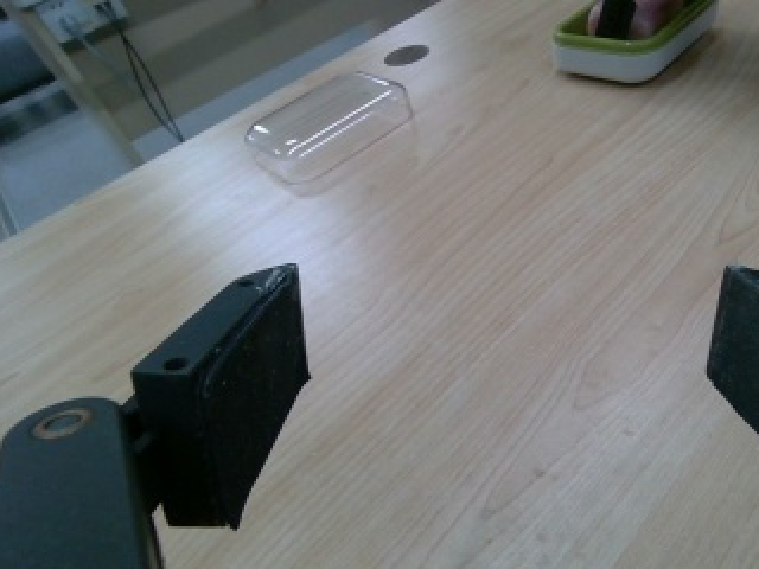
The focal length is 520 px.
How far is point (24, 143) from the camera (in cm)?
252.5
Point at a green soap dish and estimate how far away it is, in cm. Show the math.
Location: (617, 60)
Endpoints: (556, 46), (696, 40)
Size in the image = sqrt((696 - 556)^2 + (46 - 40)^2) = 140 px
Actual size: about 10.8 cm
Depth = focal length * actual size / size in the image = 520 * 10.8 / 140 = 40.1 cm
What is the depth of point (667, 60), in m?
0.39
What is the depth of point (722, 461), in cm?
19.8
